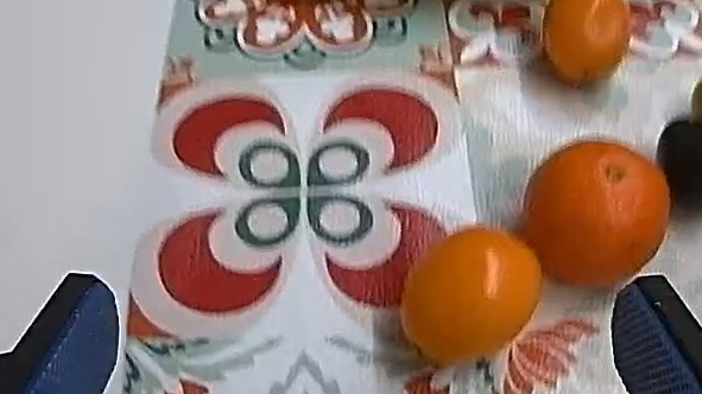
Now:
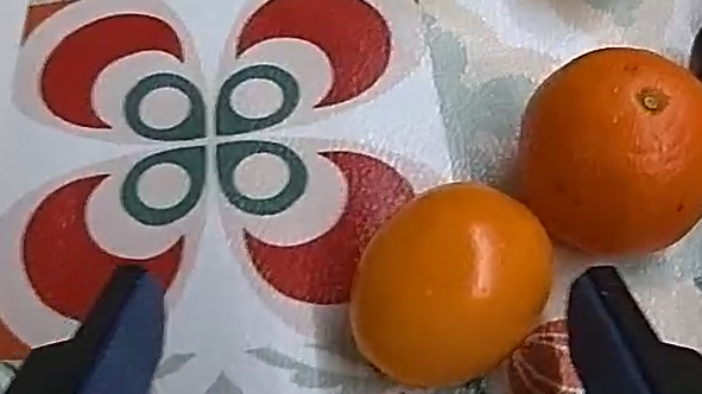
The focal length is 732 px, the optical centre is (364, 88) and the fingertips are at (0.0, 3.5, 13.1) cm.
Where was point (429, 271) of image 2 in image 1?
[455, 280]
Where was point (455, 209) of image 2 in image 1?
[475, 241]
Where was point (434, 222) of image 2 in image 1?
[460, 249]
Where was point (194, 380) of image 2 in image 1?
[283, 356]
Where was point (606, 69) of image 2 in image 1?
[585, 151]
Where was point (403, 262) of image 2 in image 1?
[437, 278]
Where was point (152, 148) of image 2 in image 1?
[259, 194]
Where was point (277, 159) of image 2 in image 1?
[351, 207]
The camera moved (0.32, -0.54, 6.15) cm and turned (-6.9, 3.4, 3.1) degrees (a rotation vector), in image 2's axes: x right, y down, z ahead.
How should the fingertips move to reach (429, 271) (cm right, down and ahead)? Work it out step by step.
In image 1: (455, 280)
Lens distortion: small
Without the rotation = (455, 280) rotated by (6.9, -3.4, -3.1) degrees = (417, 184)
Parallax in y = 184 - 271 = -87 px
Pixels from centre = 184 - 88 = 96 px
Depth = (focal length * move down - pixels from centre * move ahead) / parallax = (732 * (-0.54) - 96 * 6.15) / (-87) = (-395.28 - 590.4) / (-87) = -985.68 / (-87) = 11.3 cm
Right of the camera = (x - centre x) * depth / focal length = (429 - 364) * 11.3 / 732 = 1.0 cm
Down from the camera = (y - centre y) * depth / focal length = (271 - 88) * 11.3 / 732 = 2.8 cm
Offset = (right, down, depth) - fingertips = (1.0, 2.8, 11.3) - (0.0, 3.5, 13.1) = (1.0, -0.7, -1.8) cm
Would the fingertips close on that exact spot? maybe
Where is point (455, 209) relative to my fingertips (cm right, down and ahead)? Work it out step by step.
In image 1: (475, 241)
Lens distortion: small
Without the rotation = (475, 241) rotated by (6.9, -3.4, -3.1) degrees = (435, 145)
Parallax in y = 145 - 209 = -64 px
Pixels from centre = 145 - 88 = 57 px
Depth = (focal length * move down - pixels from centre * move ahead) / parallax = (732 * (-0.54) - 57 * 6.15) / (-64) = (-395.28 - 350.55) / (-64) = -745.83 / (-64) = 11.7 cm
Right of the camera = (x - centre x) * depth / focal length = (455 - 364) * 11.7 / 732 = 1.5 cm
Down from the camera = (y - centre y) * depth / focal length = (209 - 88) * 11.7 / 732 = 1.9 cm
Offset = (right, down, depth) - fingertips = (1.5, 1.9, 11.7) - (0.0, 3.5, 13.1) = (1.5, -1.6, -1.4) cm
Would the fingertips close on that exact spot? no
